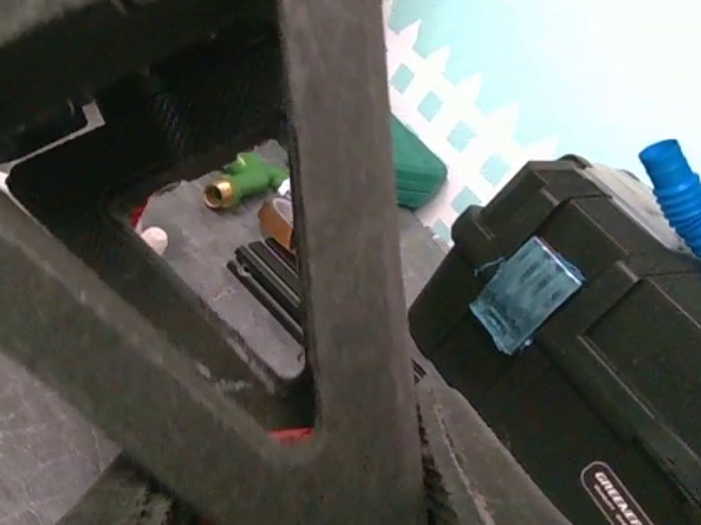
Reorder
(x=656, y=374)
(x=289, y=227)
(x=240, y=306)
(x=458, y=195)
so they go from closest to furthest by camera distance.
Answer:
(x=656, y=374) → (x=240, y=306) → (x=289, y=227) → (x=458, y=195)

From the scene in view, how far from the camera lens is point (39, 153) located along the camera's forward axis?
0.363 ft

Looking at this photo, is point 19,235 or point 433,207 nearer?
point 19,235

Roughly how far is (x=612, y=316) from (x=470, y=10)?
0.451 meters

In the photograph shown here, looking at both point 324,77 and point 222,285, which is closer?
point 324,77

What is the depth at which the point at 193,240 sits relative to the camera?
470mm

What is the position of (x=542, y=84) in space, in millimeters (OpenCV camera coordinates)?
(197, -184, 678)

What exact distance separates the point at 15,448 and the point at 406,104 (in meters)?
0.616

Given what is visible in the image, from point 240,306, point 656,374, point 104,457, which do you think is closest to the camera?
point 104,457

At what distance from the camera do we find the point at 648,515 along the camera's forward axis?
40.3 centimetres

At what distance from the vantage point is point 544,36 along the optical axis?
2.221ft

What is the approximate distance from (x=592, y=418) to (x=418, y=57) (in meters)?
0.499

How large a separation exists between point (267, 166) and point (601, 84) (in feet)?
1.100

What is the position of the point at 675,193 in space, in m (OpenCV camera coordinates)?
(0.199, -0.043, 0.416)

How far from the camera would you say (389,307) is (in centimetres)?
6.7

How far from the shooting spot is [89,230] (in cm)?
10.9

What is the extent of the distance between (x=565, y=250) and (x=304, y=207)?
40.0 cm

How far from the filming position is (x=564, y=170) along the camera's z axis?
46.1 cm

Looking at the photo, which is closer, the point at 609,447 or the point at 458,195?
the point at 609,447

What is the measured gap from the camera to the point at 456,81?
0.746 m

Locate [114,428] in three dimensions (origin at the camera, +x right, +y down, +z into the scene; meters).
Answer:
(-0.023, 0.016, 0.062)

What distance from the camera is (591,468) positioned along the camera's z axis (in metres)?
0.428

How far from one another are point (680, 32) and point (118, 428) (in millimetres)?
660
